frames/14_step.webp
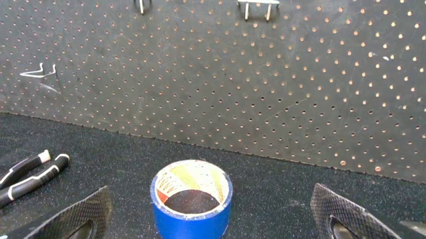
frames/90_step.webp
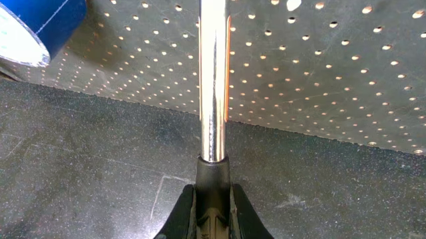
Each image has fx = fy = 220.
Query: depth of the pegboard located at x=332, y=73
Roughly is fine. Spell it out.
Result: seven inches
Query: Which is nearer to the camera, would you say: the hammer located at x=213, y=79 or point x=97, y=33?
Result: the hammer located at x=213, y=79
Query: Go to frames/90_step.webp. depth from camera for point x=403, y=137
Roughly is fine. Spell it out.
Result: ten inches
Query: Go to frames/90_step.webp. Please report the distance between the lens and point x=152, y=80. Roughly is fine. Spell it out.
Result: ten inches
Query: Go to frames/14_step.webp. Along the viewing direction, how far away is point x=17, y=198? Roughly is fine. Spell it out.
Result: eleven inches
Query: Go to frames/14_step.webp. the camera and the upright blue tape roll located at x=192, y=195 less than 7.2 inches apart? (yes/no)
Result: no
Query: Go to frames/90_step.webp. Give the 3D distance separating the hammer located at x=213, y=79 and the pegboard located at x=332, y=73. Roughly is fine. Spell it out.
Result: six inches
